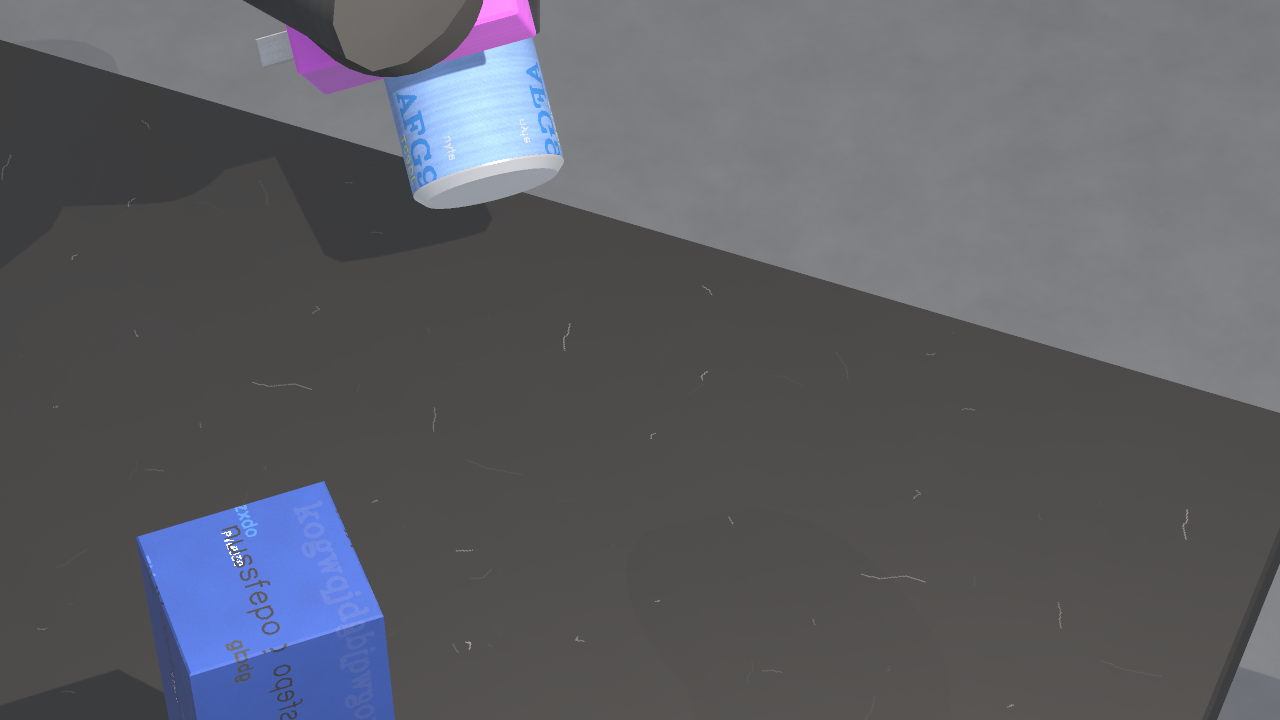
<question>Depth of the surface at (262, 642) from the viewer? I need it in meters. Roughly is fine.</question>
<answer>about 1.3 m</answer>
<question>Which sits in front relative to the camera, the surface at (479, 202) or the surface at (292, 534)?</question>
<answer>the surface at (292, 534)</answer>
<question>How distant is the surface at (399, 129) from the surface at (44, 398)? I need it in meters. Roughly is fine.</question>
<answer>about 0.2 m</answer>
<question>what's the real distance the surface at (479, 202) to the surface at (292, 534)
I need it in meters. Roughly is fine.</question>
<answer>about 0.3 m</answer>
<question>Of the two, the surface at (398, 108) and the surface at (1267, 602), which is closest to the camera?</question>
<answer>the surface at (398, 108)</answer>
<question>For this image, determine the depth of the surface at (399, 129). I need it in meters. Roughly is fine.</question>
<answer>about 1.5 m</answer>
<question>Compute the depth of the surface at (44, 398) in camera coordinates. I need it in meters. Roughly is fine.</question>
<answer>about 1.6 m</answer>
